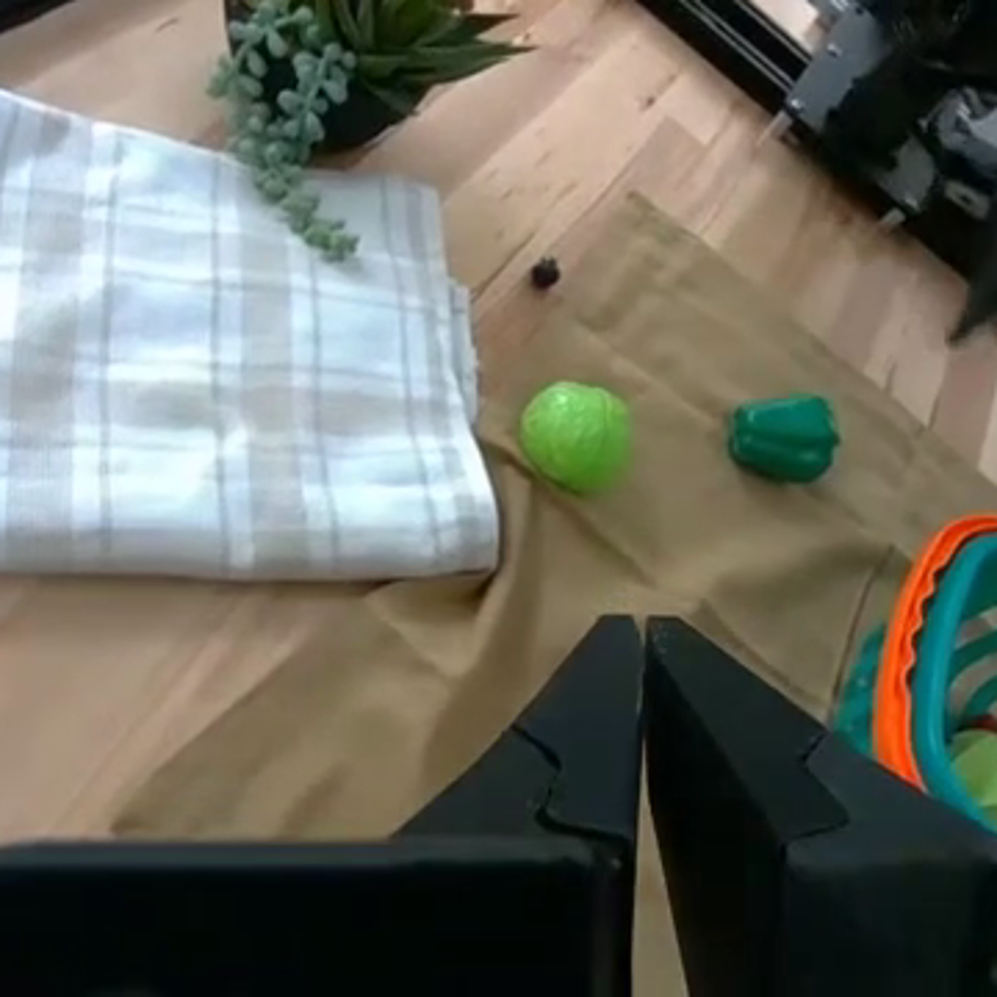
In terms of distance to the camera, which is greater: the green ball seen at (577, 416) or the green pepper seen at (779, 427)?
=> the green pepper
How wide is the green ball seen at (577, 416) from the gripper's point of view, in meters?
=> Roughly 0.048 m.
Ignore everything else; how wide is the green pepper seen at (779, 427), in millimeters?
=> Close to 55 mm.
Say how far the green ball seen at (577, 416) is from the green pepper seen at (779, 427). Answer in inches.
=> Looks like 4.8 in.
